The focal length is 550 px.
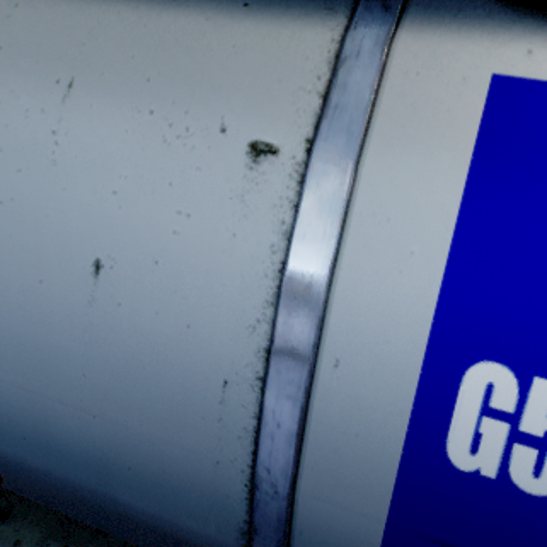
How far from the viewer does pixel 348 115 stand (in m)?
1.37

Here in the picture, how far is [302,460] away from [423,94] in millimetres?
1029

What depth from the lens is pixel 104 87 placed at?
1.62 metres

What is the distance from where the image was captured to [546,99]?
1.23 metres

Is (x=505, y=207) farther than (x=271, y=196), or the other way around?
(x=271, y=196)

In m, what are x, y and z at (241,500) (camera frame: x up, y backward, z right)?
(-0.68, -1.68, -0.09)

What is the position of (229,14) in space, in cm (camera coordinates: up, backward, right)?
(74, -154, -12)

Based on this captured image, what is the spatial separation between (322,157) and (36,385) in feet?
3.98

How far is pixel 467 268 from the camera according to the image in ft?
4.14

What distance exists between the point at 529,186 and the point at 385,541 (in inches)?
40.1

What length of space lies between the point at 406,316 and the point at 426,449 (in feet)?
1.14

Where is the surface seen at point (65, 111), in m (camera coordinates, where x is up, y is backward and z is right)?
(0.48, -1.65, -0.61)

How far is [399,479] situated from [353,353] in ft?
1.17

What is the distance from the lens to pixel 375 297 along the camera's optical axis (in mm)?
1342

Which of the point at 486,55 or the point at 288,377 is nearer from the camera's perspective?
the point at 486,55

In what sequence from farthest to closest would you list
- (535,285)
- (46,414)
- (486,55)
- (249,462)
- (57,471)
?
(57,471)
(46,414)
(249,462)
(486,55)
(535,285)

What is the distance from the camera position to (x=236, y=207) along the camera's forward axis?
4.81 ft

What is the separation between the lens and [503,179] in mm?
1232

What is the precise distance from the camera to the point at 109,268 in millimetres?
1629

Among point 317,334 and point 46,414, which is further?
point 46,414

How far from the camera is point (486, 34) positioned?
1.32 metres

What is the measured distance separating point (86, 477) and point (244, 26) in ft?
5.17

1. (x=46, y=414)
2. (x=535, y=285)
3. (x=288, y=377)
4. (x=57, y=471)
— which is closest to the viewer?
(x=535, y=285)
